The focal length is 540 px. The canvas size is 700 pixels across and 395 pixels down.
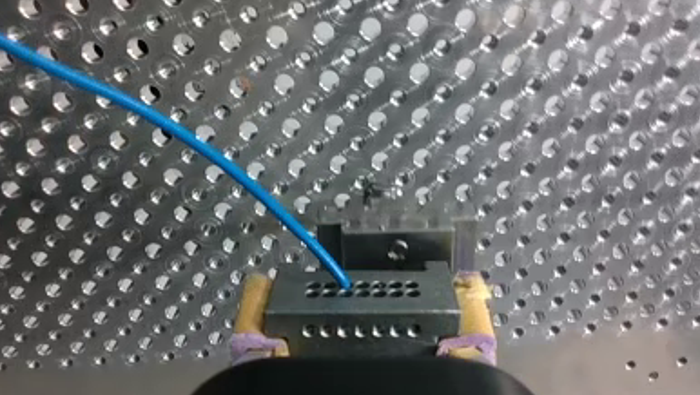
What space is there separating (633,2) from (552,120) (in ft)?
0.200

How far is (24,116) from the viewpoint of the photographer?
267mm

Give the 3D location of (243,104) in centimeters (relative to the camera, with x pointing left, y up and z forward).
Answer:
(5.1, 4.5, 26.6)

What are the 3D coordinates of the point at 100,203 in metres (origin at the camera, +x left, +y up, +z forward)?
(0.131, -0.003, 0.291)

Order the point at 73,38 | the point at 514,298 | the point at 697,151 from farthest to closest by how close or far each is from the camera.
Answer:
the point at 514,298, the point at 697,151, the point at 73,38

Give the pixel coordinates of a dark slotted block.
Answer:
(398,241)

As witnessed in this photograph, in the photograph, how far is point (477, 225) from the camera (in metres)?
0.297

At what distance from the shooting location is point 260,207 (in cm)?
29.3

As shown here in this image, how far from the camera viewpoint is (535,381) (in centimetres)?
35.0

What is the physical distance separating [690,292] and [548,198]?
113 mm

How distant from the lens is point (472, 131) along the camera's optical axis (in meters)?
0.273

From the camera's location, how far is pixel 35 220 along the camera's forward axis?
0.959 ft

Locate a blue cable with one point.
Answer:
(165, 125)

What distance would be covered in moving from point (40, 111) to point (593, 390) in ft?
1.185

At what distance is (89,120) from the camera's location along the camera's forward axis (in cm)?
27.2

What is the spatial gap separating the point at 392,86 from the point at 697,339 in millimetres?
251

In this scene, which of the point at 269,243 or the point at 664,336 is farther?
the point at 664,336

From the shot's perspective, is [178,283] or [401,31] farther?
[178,283]

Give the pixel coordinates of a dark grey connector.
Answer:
(361,308)

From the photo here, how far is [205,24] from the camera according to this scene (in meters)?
0.250
